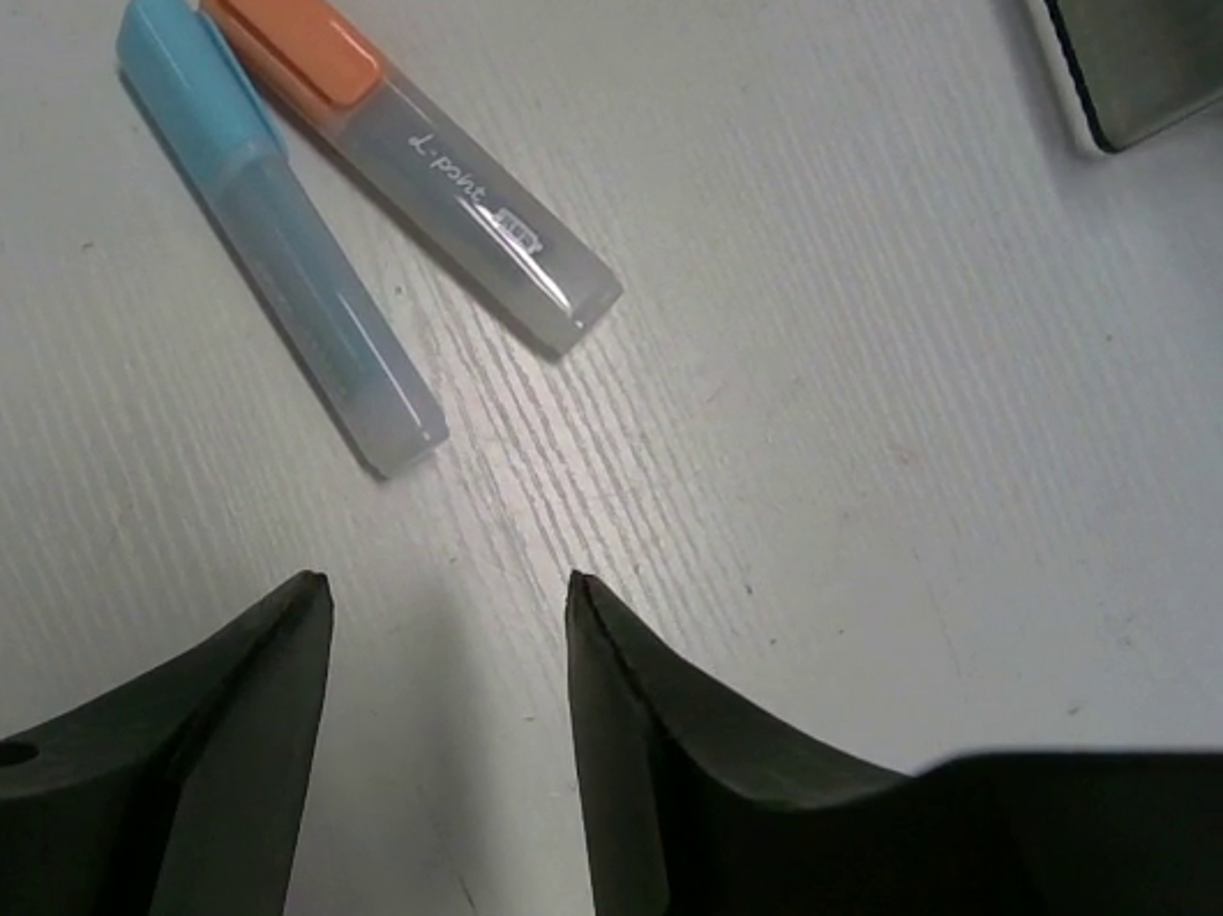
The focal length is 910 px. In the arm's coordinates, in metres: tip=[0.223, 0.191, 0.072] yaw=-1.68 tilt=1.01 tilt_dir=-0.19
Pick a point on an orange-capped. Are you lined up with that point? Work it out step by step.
Orange-capped: at (287, 33)
Spot straight below the gripper: (425, 598)
Offset right in the picture ≈ -0.035 m
Offset up in the picture ≈ 0.123 m
Picture right, in the arm's axes = (cos(yaw), sin(yaw)) = (cos(-1.68), sin(-1.68)) = (-0.109, -0.994)
Picture up, in the arm's axes = (-sin(yaw), cos(yaw)) = (0.994, -0.109)
Move = offset right · picture right + offset up · picture up = -0.035 · (-0.109, -0.994) + 0.123 · (0.994, -0.109) = (0.126, 0.021) m
Goal = tip + move = (0.223, 0.191) + (0.126, 0.021) = (0.349, 0.212) m
Distance to move = √(0.126² + 0.021²) = 0.128 m
Lined up (within 0.02 m)? 0.128 ≥ 0.02, so no
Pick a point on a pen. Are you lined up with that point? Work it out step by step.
Pen: at (190, 84)
Spot straight below the gripper: (425, 598)
Offset right in the picture ≈ -0.054 m
Offset up in the picture ≈ 0.109 m
Picture right, in the arm's axes = (cos(yaw), sin(yaw)) = (cos(-1.68), sin(-1.68)) = (-0.109, -0.994)
Picture up, in the arm's axes = (-sin(yaw), cos(yaw)) = (0.994, -0.109)
Move = offset right · picture right + offset up · picture up = -0.054 · (-0.109, -0.994) + 0.109 · (0.994, -0.109) = (0.114, 0.042) m
Goal = tip + move = (0.223, 0.191) + (0.114, 0.042) = (0.337, 0.233) m
Distance to move = √(0.114² + 0.042²) = 0.121 m
Lined up (within 0.02 m)? 0.121 ≥ 0.02, so no
